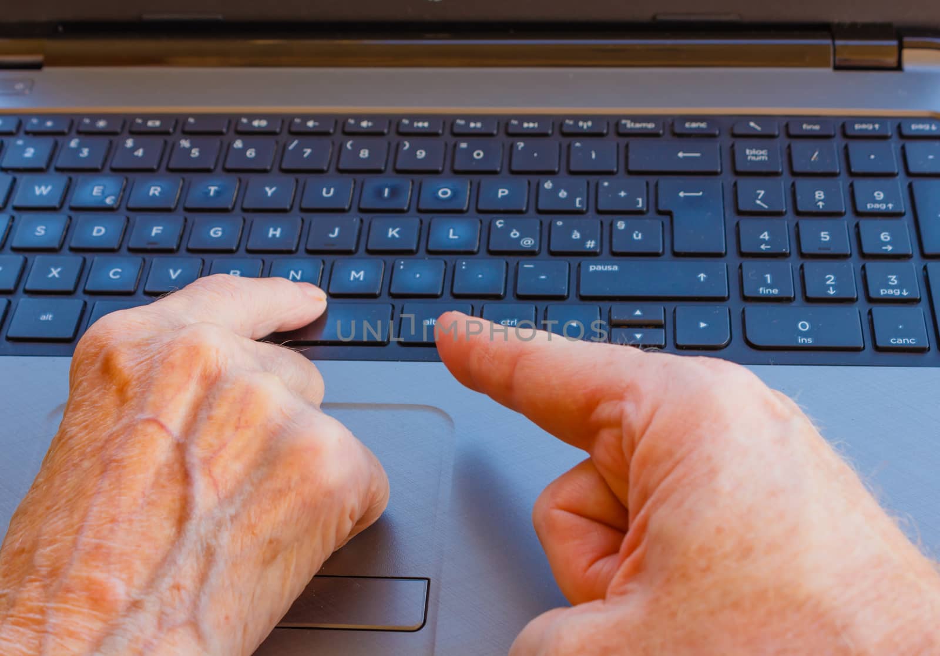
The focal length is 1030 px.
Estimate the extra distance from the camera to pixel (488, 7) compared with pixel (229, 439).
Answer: Pixel (488, 7) is 8.0 centimeters farther back.
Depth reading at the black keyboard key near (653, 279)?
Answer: Depth: 31.1 centimeters.
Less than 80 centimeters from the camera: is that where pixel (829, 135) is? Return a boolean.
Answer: true
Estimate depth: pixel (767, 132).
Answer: 33.8 centimeters or so.
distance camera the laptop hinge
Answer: Approximately 34.7 centimeters.
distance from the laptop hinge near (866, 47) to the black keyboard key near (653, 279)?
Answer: It's about 11.8 centimeters.
